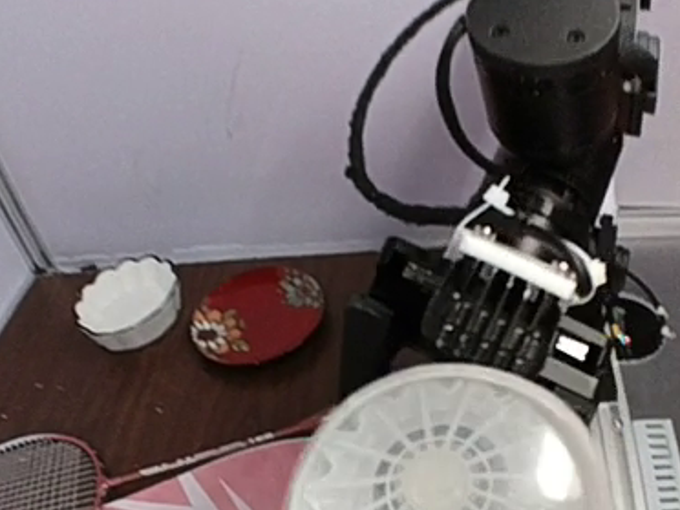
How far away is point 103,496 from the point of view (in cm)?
53.2

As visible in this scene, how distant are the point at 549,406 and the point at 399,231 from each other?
70.4 cm

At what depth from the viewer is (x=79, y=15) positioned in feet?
2.235

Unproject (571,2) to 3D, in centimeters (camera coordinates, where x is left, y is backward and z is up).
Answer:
(-8.6, -20.8, 9.6)

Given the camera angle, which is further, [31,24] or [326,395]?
[31,24]

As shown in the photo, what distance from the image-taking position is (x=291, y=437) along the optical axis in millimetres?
565

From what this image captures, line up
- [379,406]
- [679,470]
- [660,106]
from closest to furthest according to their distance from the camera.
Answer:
[379,406], [679,470], [660,106]

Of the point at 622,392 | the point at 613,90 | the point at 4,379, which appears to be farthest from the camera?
the point at 4,379

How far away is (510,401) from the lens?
11.6 centimetres

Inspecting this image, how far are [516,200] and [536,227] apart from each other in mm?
64

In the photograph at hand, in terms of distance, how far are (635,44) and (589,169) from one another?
80 mm

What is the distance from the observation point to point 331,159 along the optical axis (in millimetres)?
772

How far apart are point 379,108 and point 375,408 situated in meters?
0.625

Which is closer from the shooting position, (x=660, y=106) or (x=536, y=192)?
(x=536, y=192)

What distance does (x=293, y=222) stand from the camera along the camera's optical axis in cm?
83.8

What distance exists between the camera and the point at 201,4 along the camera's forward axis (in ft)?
2.181

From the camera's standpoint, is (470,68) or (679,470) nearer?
(679,470)

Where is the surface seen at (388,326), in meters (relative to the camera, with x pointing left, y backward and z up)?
(-0.020, -0.248, -0.029)

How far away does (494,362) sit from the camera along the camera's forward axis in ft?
0.514

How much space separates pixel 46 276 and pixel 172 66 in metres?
0.389

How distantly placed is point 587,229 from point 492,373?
0.539ft

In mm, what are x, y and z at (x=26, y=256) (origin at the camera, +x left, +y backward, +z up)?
(504, -905, 7)

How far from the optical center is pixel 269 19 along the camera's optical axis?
669mm
